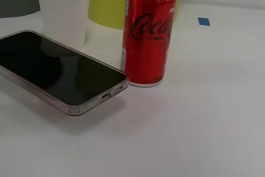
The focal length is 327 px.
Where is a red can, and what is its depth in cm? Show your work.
Pixel: (149, 33)
Edges: (123, 30), (171, 36)
Size in the image = sqrt((171 - 123)^2 + (36 - 30)^2) = 48 px
Physical size ≈ 5.1 cm
Distance from the camera = focal length * physical size / size in the image = 327 * 5.1 / 48 = 34.7 cm
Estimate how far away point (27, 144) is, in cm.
28.7
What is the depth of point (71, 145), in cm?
28.9
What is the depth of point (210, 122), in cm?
32.9
